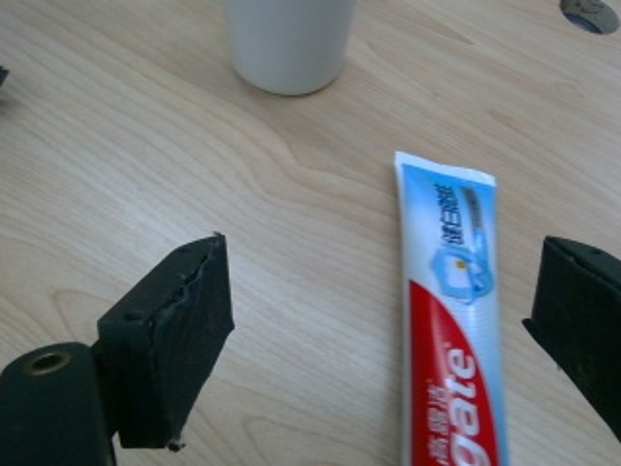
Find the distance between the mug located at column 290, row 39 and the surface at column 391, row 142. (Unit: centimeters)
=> 7.7
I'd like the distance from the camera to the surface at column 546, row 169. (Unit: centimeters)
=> 23.7
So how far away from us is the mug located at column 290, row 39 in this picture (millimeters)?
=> 212
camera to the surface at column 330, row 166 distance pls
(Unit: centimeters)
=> 22.8
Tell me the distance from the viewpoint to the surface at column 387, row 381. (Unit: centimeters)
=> 17.7
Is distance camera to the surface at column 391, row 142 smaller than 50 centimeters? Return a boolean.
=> true
